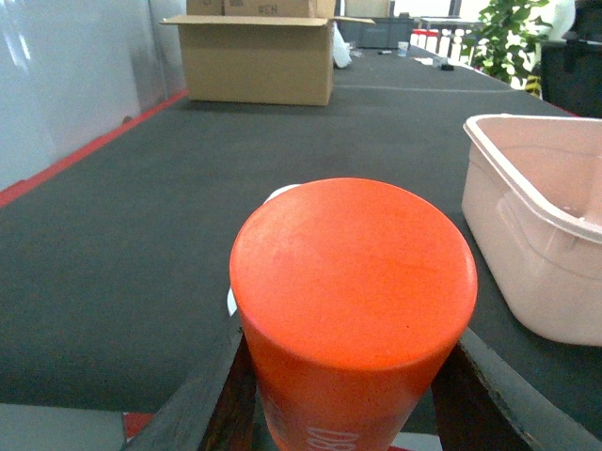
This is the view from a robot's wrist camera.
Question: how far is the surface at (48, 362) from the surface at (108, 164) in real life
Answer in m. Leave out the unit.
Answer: 0.510

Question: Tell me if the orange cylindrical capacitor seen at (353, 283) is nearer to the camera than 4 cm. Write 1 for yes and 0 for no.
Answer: 0

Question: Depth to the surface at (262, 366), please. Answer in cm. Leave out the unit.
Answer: 7.3

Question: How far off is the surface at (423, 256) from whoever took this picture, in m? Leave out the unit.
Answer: 0.070

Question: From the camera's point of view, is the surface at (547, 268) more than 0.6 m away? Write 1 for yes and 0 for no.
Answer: 0

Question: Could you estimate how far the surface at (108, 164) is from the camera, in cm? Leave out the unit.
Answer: 76.7

